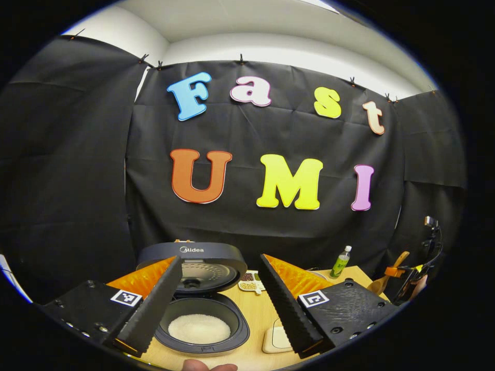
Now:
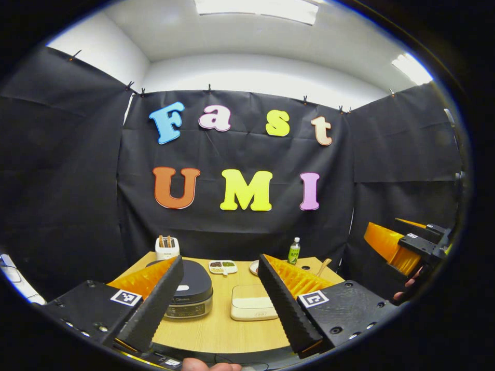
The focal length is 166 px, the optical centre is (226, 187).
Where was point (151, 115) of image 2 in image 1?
[169, 87]
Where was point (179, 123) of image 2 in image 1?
[205, 96]
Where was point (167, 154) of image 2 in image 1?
[189, 134]
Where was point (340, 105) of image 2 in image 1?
[387, 93]
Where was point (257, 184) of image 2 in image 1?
[304, 175]
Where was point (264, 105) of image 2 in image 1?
[309, 81]
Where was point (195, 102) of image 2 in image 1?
[225, 74]
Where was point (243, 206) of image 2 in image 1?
[286, 203]
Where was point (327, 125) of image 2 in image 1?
[378, 112]
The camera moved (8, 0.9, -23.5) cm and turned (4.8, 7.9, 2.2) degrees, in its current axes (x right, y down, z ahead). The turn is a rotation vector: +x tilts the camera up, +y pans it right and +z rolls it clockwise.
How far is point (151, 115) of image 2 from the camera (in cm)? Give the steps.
Same point in image 1: (169, 87)
Lens distortion: too large to triangulate
Depth ≈ 98.8 cm
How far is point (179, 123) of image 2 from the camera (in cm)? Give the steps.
Same point in image 1: (205, 96)
Lens distortion: too large to triangulate
Depth ≈ 100.9 cm
